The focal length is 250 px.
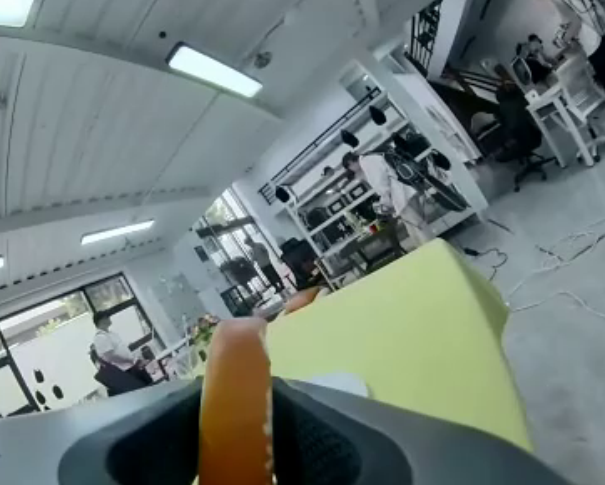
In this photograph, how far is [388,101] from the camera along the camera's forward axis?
326.8 cm

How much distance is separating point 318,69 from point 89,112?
312.8cm

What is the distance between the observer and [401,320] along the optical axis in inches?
14.20

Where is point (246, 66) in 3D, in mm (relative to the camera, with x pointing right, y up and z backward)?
(-529, 1986, -2474)

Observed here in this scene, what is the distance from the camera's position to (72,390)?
2.580m

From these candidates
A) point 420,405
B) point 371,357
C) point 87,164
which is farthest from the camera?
point 87,164

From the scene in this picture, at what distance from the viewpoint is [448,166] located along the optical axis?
2720mm

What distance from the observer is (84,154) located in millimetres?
1841

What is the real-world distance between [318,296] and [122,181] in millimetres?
2973

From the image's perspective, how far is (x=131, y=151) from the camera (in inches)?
91.85

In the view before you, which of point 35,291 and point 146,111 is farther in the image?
point 35,291

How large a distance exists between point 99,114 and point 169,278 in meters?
3.540

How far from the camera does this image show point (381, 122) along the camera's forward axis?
2.890 m

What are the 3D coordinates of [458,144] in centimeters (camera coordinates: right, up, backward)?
(326.0, 197.0, -489.8)

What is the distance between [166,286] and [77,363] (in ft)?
7.181

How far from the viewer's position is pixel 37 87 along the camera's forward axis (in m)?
1.011

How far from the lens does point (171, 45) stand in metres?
1.637

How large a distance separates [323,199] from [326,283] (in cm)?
121.9

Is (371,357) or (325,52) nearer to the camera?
(371,357)

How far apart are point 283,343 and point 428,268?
1.141 feet

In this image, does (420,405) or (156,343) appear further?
(156,343)

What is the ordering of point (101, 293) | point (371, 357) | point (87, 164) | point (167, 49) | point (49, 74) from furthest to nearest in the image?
point (101, 293) → point (87, 164) → point (167, 49) → point (49, 74) → point (371, 357)

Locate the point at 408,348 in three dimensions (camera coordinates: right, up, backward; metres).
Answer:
(0.129, -0.122, -0.287)
